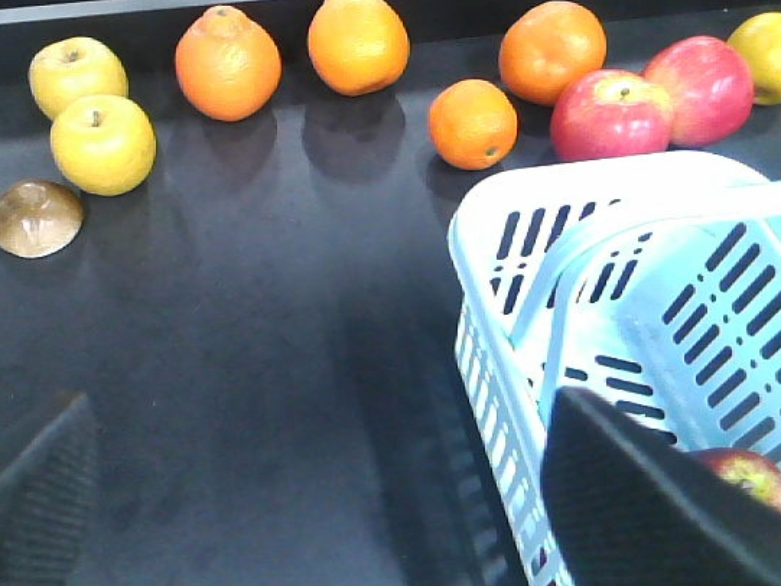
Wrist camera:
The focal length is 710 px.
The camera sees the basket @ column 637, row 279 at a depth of 51cm.
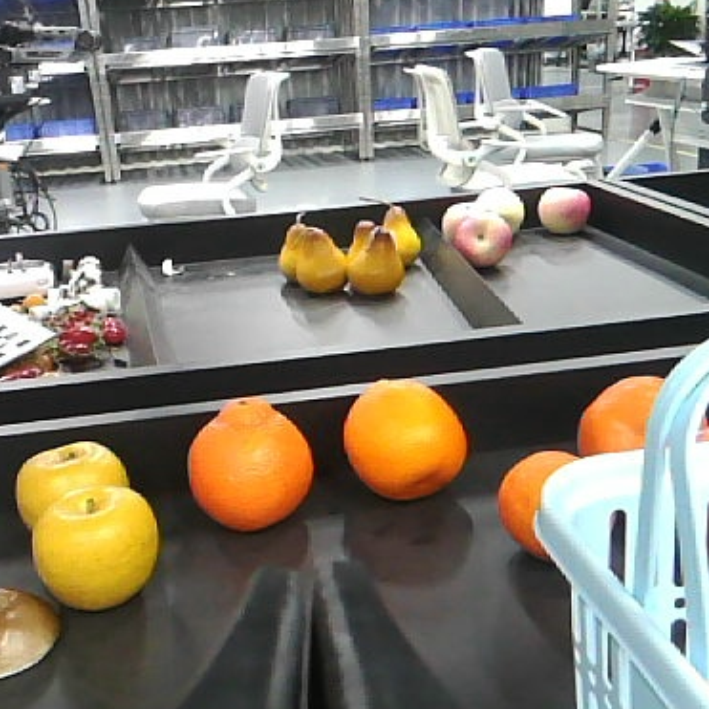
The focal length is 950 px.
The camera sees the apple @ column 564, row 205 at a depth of 149cm.
